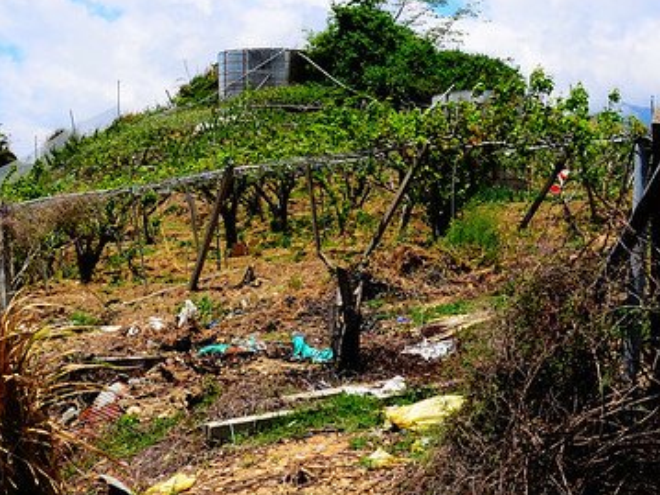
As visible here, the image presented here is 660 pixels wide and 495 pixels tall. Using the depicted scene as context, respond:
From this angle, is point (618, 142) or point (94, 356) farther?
point (618, 142)

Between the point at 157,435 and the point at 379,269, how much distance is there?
457 cm

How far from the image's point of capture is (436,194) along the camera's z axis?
45.8 feet

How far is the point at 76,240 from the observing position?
1429 centimetres

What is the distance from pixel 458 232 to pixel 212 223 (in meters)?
2.87

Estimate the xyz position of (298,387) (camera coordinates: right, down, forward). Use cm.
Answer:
(-22, 96, 742)

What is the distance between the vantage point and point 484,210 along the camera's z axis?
43.6 ft

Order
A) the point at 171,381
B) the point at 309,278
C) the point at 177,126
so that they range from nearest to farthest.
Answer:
the point at 171,381
the point at 309,278
the point at 177,126

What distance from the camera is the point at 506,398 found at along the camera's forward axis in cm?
411

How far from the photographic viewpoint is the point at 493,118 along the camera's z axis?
14.8 m

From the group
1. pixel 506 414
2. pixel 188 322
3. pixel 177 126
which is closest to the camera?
pixel 506 414

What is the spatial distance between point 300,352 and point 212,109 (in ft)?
70.1

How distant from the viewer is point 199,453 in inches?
257

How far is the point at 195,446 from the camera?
21.9 ft

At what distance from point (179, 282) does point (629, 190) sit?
30.0 feet

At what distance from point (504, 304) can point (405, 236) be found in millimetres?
9187

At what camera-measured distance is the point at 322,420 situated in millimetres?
6647

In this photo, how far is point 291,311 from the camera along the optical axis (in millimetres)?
10084

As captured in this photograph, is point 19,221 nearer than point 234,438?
No

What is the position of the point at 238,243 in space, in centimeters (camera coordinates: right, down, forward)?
(-127, -5, 1487)

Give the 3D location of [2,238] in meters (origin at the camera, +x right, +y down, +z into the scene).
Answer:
(-3.14, -0.09, 10.29)

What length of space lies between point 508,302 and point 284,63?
27452mm

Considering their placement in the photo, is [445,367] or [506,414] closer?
[506,414]
